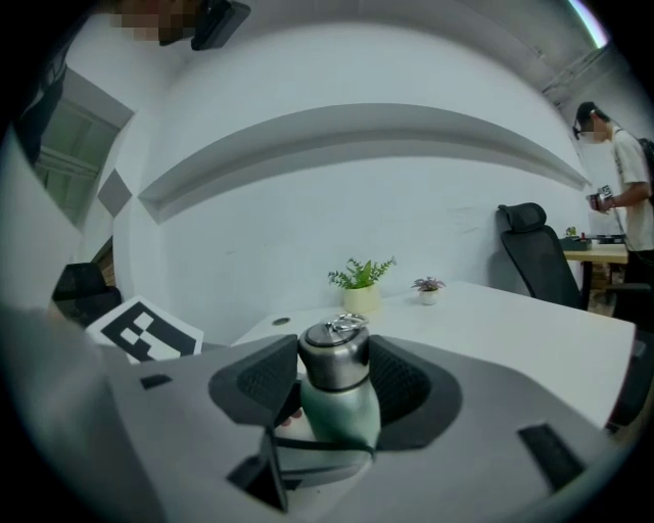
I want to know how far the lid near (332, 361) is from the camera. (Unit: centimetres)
9.5 cm
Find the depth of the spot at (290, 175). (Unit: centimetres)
58.2 cm
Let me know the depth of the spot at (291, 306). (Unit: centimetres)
59.9 cm
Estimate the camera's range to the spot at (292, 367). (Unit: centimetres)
9.8 cm
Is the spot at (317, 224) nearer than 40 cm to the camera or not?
No
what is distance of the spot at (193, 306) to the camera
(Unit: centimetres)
62.6 cm
